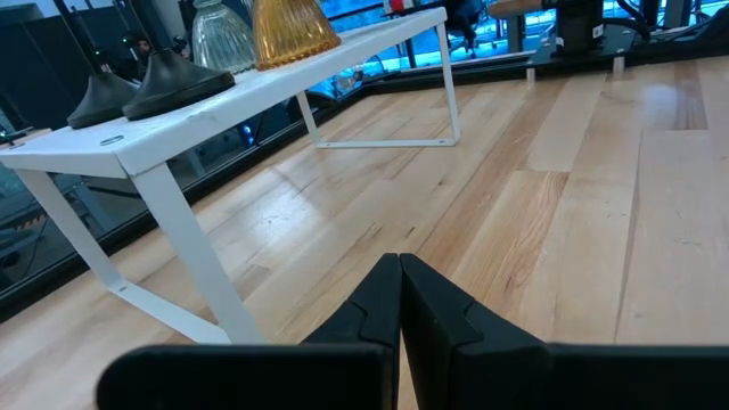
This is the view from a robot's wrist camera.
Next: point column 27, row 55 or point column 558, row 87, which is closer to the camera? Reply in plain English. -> Going with point column 558, row 87.
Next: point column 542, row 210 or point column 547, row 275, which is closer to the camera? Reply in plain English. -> Going with point column 547, row 275.
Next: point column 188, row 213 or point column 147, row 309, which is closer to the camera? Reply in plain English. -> Going with point column 188, row 213.
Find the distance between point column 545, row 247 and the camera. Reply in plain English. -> Its depth is about 246 mm.
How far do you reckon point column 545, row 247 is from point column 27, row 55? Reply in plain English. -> Straight line: 4091 mm.
